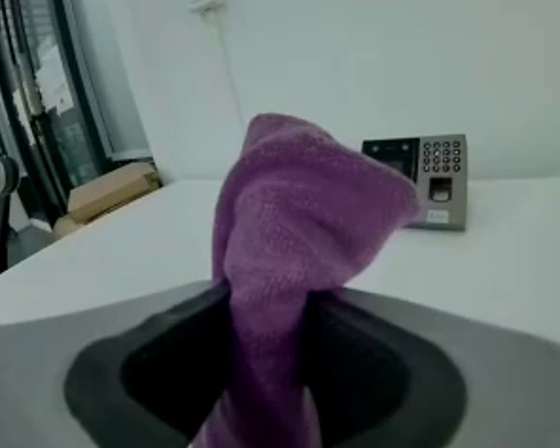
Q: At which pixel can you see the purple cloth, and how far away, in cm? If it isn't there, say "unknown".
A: (284, 233), 9.9 cm
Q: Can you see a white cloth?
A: no
